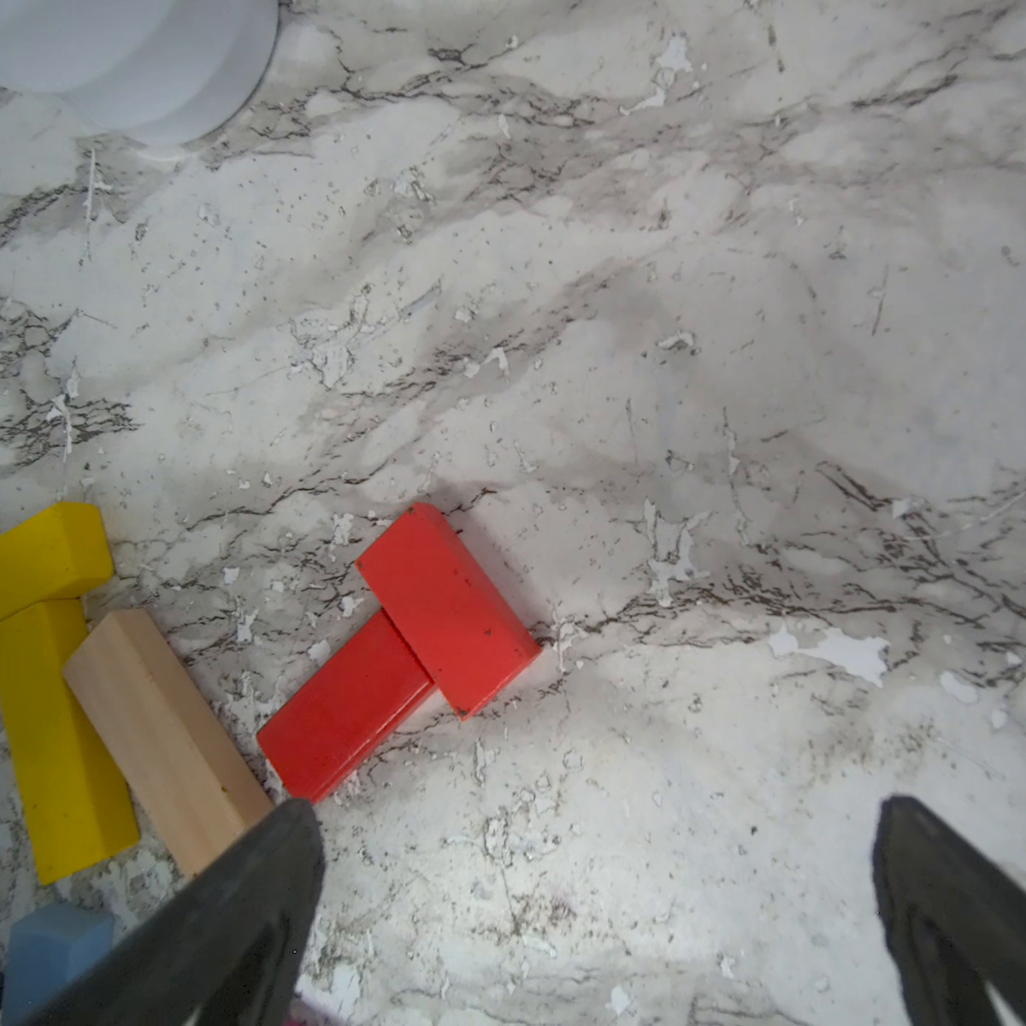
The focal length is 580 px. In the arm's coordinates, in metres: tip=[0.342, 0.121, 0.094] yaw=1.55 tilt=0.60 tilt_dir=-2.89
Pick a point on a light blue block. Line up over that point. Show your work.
Light blue block: pixel (61, 938)
Going straight down, the gripper lands at: (636, 715)
Error right in the image ≈ -0.202 m
Error up in the image ≈ -0.079 m
Image right, in the arm's axes = (cos(yaw), sin(yaw)) = (cos(1.55), sin(1.55)) = (0.021, 1.000)
Image up, in the arm's axes = (-sin(yaw), cos(yaw)) = (-1.000, 0.021)
Move = error right · image right + error up · image up = -0.202 · (0.021, 1.000) + (-0.079) · (-1.000, 0.021) = (0.075, -0.204) m
Target = tip + move = (0.342, 0.121) + (0.075, -0.204) = (0.417, -0.083) m
Length of the move = √(0.075² + (-0.204)²) = 0.217 m
Lined up before moving (within 0.02 m)? 0.217 ≥ 0.02, so no
